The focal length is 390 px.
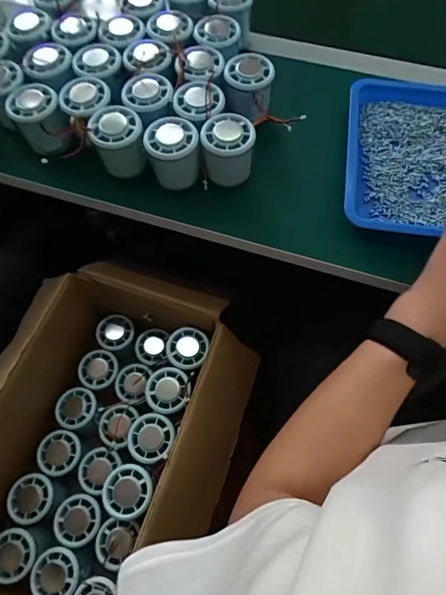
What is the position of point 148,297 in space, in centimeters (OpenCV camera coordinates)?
(-9.6, 0.0, 50.2)

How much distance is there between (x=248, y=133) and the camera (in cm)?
41.3

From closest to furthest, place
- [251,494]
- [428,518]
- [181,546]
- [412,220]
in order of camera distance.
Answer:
[428,518] < [181,546] < [251,494] < [412,220]

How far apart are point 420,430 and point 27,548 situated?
1.552 ft

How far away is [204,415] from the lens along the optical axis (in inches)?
17.39

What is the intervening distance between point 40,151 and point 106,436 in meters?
0.38

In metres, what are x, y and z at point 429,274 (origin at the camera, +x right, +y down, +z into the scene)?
(0.187, -0.021, 0.353)

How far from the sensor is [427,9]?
29.00 inches

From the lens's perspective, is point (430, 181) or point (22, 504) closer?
point (430, 181)

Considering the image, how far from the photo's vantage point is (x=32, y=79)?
45.4 cm

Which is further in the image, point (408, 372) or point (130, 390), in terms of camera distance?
point (130, 390)

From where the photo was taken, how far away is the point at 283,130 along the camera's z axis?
435 millimetres

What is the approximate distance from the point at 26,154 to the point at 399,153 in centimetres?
44.9

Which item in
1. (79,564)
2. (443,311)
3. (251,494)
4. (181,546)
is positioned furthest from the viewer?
(79,564)

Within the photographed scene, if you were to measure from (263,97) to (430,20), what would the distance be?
22.02 inches

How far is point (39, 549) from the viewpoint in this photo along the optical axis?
1.559ft

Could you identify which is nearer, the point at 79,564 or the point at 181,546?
the point at 181,546

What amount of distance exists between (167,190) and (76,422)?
33.6 cm

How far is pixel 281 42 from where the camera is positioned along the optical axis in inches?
21.97

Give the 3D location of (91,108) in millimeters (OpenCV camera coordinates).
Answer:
(-146, -209, 432)

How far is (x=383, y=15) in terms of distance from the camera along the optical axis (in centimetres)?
78.1

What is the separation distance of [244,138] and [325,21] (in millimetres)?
634

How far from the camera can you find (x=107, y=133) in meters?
0.42
